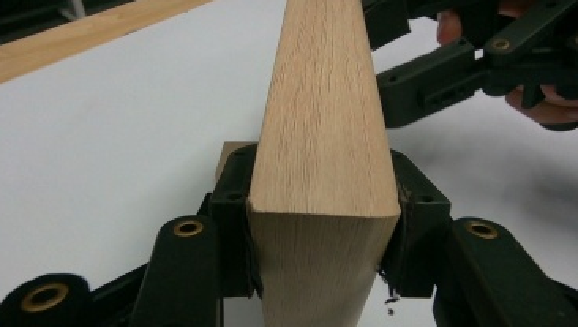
Estimate how far from the lens the surface at column 384, row 316 is. (in inches) Format: JSON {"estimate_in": 6.8}
What's the camera's distance to the surface at column 54, row 8? (in inches) Format: JSON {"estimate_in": 61.7}
The surface at column 255, row 207 closer than 5.6 inches to the lens? Format: JSON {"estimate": true}
Estimate depth: the surface at column 283, row 277. (in inches) Format: JSON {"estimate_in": 3.2}
depth of the surface at column 157, row 84
(in inches) Format: JSON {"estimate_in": 11.1}
